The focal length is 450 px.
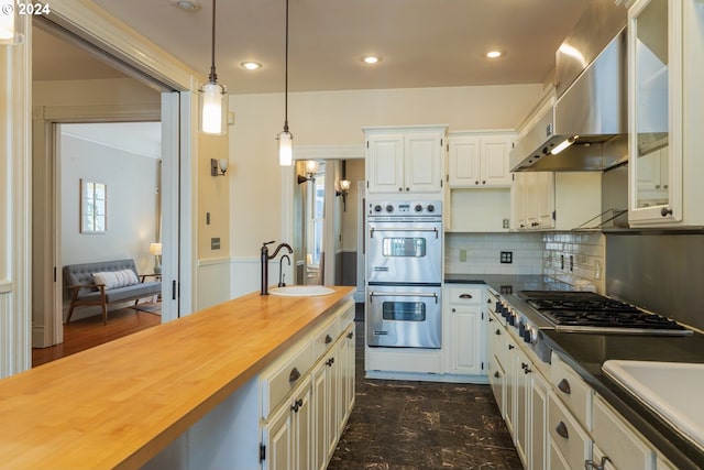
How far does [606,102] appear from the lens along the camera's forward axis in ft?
5.63

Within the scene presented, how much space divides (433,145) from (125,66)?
246 cm

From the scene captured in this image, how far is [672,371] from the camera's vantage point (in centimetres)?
129

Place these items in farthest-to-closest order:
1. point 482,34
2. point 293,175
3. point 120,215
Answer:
point 120,215, point 293,175, point 482,34

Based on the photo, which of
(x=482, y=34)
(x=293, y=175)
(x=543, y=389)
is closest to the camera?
(x=543, y=389)

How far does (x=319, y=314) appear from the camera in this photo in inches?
83.3

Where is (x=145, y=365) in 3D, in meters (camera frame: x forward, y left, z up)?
(1.29, 0.60, -0.38)

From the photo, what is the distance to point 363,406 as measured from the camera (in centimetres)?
335

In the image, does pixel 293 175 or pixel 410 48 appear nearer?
pixel 410 48

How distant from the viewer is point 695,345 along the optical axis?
5.20ft

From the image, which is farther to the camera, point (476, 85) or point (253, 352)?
point (476, 85)

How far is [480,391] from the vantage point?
370 cm

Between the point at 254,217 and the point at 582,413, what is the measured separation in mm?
3844

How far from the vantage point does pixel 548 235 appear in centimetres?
402

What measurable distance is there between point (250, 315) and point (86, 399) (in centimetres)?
108

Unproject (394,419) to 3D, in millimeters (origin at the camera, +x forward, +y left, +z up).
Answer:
(3111, -296, -1290)

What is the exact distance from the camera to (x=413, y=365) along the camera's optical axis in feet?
12.8

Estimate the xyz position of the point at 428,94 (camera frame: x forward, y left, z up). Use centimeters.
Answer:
(439, -75, 139)

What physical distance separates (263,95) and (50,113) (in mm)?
2206

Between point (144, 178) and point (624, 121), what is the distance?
7908mm

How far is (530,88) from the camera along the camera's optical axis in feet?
14.0

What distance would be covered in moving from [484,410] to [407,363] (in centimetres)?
81

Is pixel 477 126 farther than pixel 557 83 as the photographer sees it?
Yes
